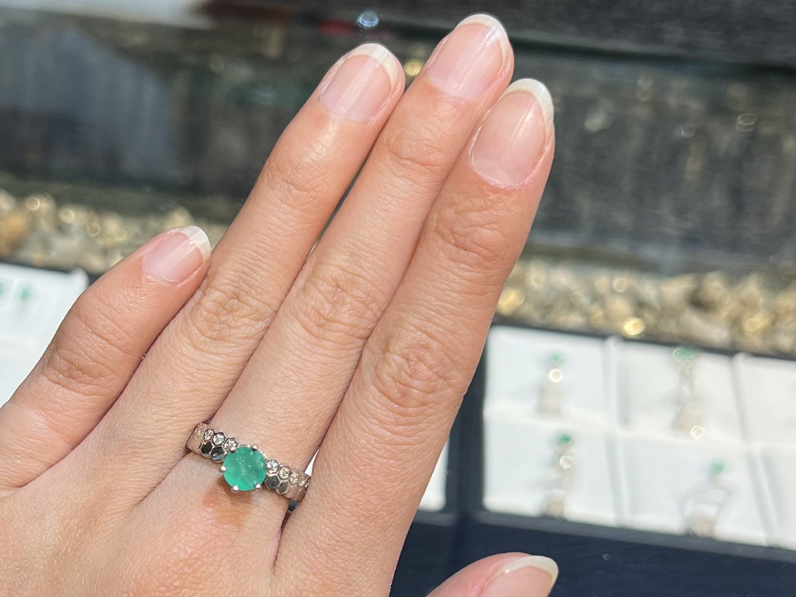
**Tell me the actual length of the double band ring at (x=247, y=464).**
around 0.7 inches

